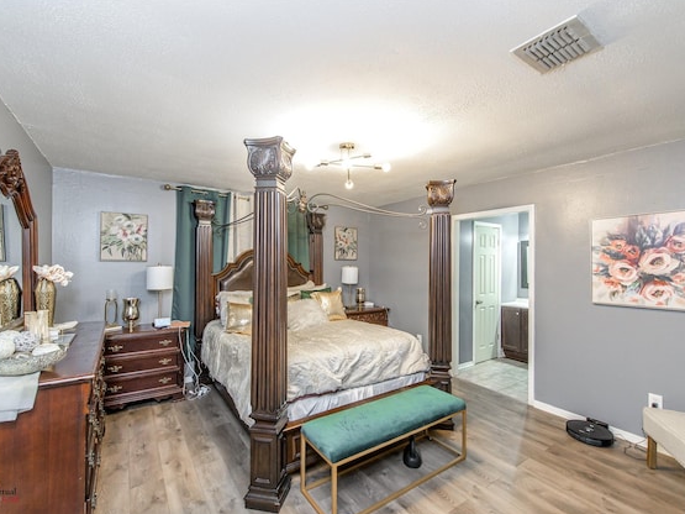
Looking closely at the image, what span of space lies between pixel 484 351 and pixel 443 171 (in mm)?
3012

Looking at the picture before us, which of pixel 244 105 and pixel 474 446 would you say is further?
pixel 474 446

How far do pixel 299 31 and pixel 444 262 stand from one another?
214cm

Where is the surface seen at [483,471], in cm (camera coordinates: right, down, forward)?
(101, 153, 231)

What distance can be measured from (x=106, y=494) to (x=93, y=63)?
8.13 feet

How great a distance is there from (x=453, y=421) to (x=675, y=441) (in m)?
1.46

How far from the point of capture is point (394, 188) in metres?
4.15

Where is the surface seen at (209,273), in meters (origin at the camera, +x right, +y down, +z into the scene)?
(-1.62, 0.20, 3.90)

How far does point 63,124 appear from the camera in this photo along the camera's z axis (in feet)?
7.24

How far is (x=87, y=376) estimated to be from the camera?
5.08ft

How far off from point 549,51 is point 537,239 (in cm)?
235

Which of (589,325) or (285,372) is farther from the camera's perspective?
(589,325)

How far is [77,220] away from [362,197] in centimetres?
336

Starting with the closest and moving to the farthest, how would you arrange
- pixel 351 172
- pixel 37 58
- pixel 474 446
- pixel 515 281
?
pixel 37 58 < pixel 474 446 < pixel 351 172 < pixel 515 281

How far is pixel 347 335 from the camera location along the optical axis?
3038 millimetres

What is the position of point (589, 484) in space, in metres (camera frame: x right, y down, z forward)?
(1.66, 1.53, 2.18)

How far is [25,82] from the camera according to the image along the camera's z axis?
1.68 meters

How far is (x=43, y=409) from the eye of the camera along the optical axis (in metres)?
1.44

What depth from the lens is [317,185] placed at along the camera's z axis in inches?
157

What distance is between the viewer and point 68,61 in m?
1.51

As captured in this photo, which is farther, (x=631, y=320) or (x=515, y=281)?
(x=515, y=281)

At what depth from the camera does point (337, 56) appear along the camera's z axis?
148 cm

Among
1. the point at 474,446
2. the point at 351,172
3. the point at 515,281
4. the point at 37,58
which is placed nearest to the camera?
the point at 37,58
